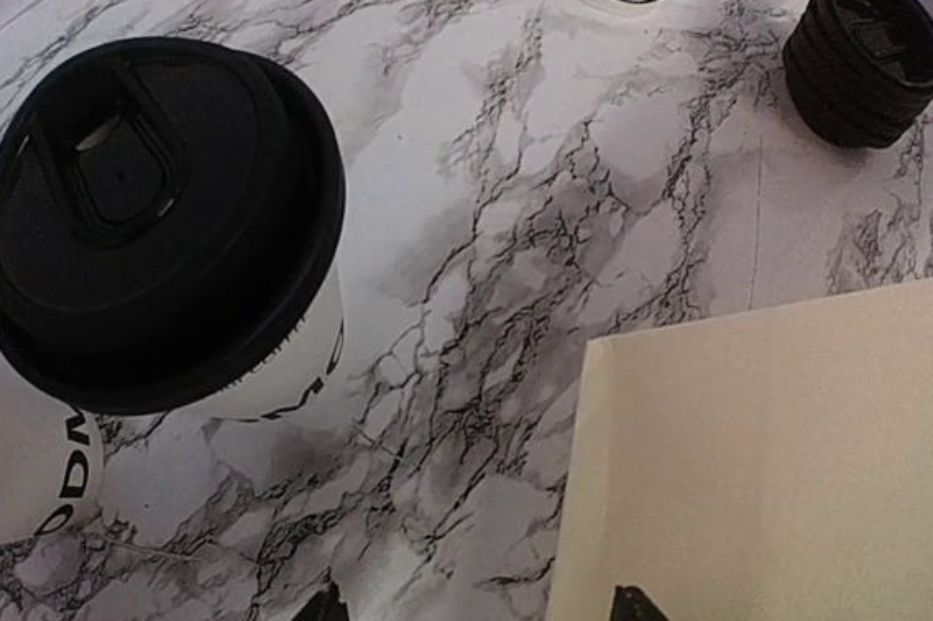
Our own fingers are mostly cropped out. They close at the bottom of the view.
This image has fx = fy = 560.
- sideways alignment to the lid seen at <161, 212> (centimetres): 5.8 to the left
- Cam view up-or-down from the tool axis for the lid seen at <161, 212>: up
- remaining stroke from the gripper tips to the lid seen at <161, 212> (centimetres): 2.7
